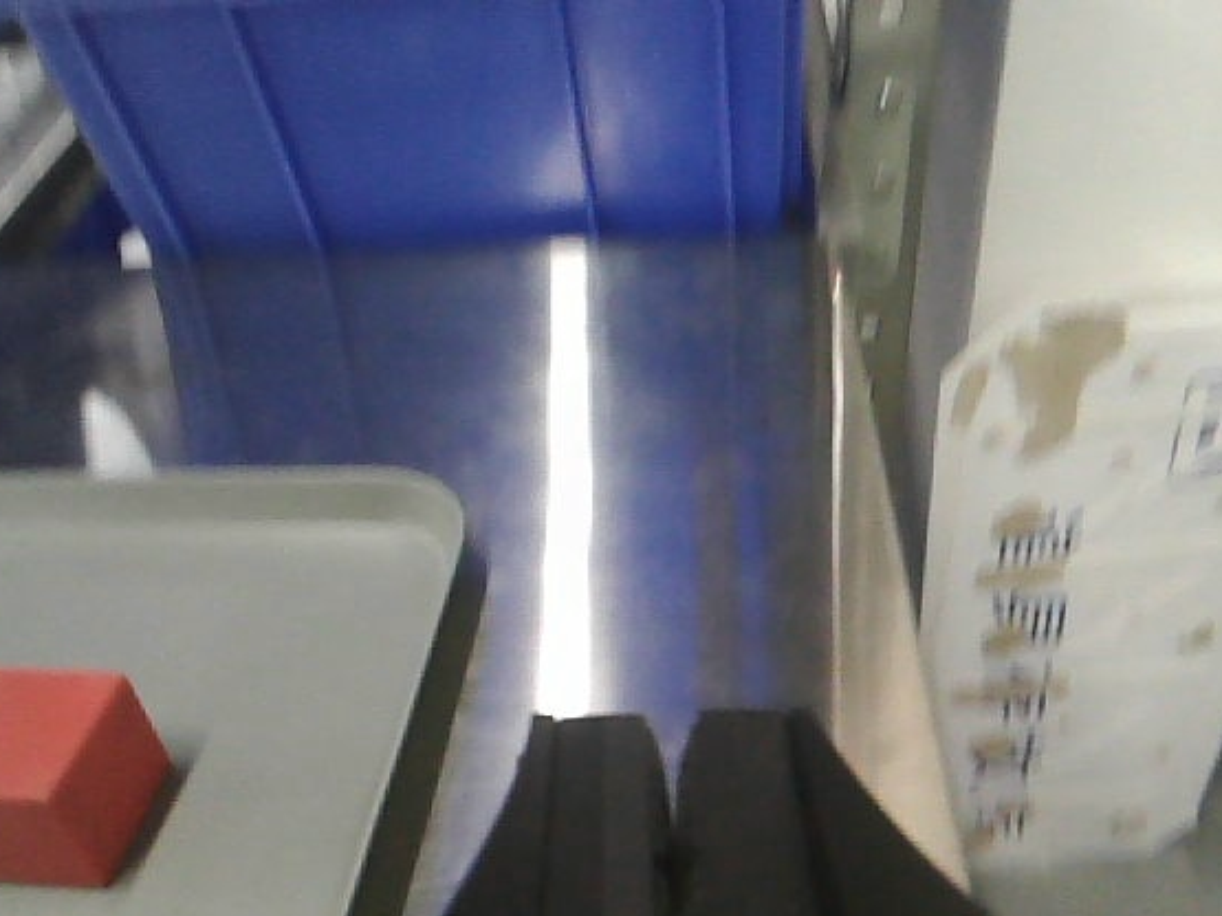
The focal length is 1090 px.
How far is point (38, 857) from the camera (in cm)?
24.2
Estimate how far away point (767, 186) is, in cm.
49.6
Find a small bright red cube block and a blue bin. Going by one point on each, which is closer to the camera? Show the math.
Small bright red cube block: at (67, 758), depth ≈ 23.6 cm
Blue bin: at (247, 122), depth ≈ 47.9 cm
Depths: 23.6 < 47.9
Closer: small bright red cube block
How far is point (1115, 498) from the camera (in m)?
0.866
